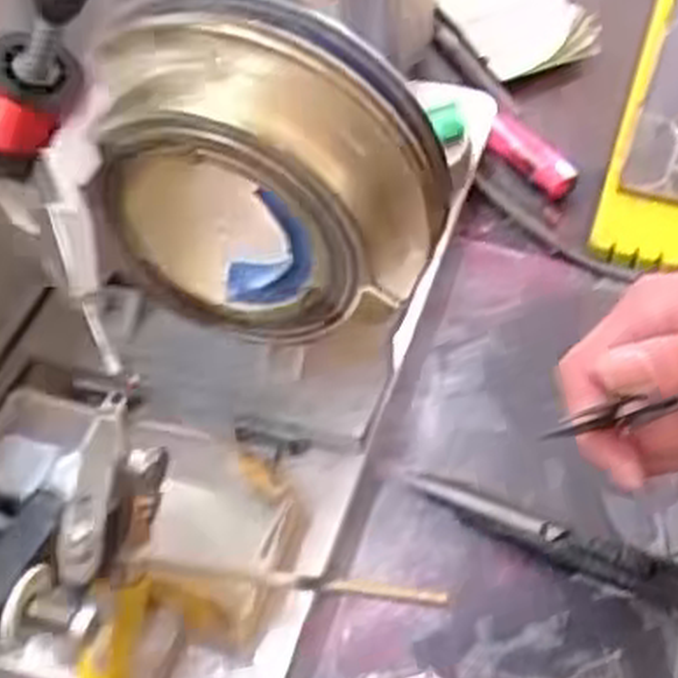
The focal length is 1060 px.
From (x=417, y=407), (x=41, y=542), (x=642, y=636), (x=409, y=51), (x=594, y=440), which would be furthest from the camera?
(x=409, y=51)

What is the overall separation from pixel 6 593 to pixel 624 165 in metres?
0.37

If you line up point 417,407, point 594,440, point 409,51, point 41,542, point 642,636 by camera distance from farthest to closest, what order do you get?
point 409,51 → point 417,407 → point 642,636 → point 594,440 → point 41,542

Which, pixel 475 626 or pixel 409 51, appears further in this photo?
pixel 409 51

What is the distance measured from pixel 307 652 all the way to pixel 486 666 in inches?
2.57

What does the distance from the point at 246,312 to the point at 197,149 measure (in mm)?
69

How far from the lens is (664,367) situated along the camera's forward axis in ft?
1.09

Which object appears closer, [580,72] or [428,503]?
[428,503]

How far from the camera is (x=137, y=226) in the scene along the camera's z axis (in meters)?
0.34

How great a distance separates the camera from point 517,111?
0.57 metres

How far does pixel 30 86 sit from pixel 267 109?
0.07m

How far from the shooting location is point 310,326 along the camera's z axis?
34.1cm

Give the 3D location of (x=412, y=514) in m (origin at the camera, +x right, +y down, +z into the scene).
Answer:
(0.030, 0.070, 0.431)

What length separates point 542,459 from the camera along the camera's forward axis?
44.9cm

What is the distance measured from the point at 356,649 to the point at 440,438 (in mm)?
97

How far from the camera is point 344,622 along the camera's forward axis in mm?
400

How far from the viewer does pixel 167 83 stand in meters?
0.31

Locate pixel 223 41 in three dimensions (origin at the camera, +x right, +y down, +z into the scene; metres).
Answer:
(-0.032, -0.082, 0.291)

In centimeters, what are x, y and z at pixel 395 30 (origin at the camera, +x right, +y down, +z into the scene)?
(3.0, -16.7, 56.3)

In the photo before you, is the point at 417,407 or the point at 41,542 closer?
the point at 41,542

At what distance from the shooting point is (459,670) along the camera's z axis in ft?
1.28

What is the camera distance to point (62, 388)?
439 mm
